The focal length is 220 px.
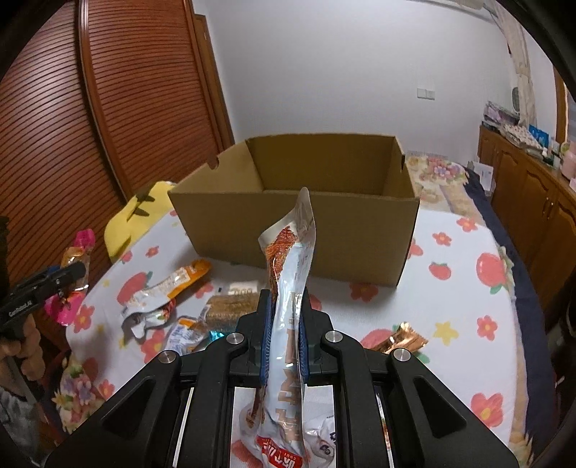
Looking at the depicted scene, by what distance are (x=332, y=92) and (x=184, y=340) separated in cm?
208.4

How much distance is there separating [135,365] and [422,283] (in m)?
0.379

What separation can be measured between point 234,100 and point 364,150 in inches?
84.62

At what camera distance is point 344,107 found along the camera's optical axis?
1696mm

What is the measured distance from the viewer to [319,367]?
63mm

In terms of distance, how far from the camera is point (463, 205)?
745 mm

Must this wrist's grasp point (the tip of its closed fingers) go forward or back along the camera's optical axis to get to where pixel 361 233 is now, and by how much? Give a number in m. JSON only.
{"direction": "forward", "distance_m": 0.079}

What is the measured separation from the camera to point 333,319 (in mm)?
228

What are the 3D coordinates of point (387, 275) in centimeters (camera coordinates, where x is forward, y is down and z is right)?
(23.3, 4.2, 12.2)

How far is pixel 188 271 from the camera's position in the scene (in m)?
0.297

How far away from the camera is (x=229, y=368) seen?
6.3 centimetres

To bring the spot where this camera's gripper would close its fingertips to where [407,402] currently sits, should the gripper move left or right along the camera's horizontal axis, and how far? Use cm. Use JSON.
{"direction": "right", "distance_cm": 3.3}

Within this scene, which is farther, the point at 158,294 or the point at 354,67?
the point at 354,67

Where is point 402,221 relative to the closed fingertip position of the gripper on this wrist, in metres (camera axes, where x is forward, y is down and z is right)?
(0.052, -0.052, 0.109)

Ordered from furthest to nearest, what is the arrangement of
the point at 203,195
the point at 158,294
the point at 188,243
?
the point at 188,243 → the point at 158,294 → the point at 203,195

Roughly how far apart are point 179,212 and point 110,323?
0.714ft

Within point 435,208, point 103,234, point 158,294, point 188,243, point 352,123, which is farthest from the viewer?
point 352,123

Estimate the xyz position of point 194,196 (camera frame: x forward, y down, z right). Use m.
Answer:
(0.255, -0.052, -0.108)

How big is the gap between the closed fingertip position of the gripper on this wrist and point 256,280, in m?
0.167

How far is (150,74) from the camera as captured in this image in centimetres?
67.1

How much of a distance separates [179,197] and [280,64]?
6.682ft

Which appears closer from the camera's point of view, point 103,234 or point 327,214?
point 327,214

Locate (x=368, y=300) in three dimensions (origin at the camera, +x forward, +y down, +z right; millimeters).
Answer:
(237, 72, 100)

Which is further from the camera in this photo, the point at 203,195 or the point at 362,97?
the point at 362,97

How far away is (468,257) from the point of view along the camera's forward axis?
0.797ft

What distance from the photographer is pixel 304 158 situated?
41.8 centimetres

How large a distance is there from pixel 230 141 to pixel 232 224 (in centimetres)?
224.6
